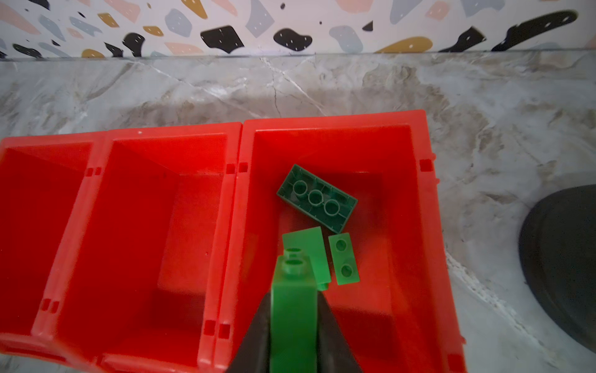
(1) real length of the green brick at (305, 191)? Reply in plain English.
Solution: Around 6.1 centimetres, longest side.
(2) In the real world, how wide is the green brick at (305, 191)? Reply in plain English.
Solution: I'd put it at 3.1 centimetres.
(3) Range to the green brick at (305, 191)? Reply in plain English.
Solution: I'd estimate 17.5 centimetres.
